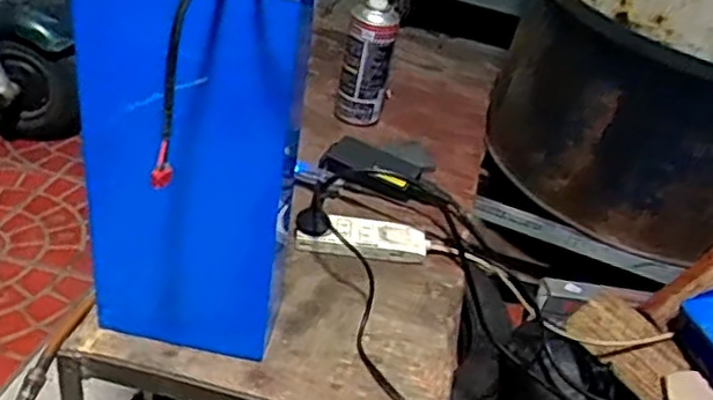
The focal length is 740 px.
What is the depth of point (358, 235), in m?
0.81
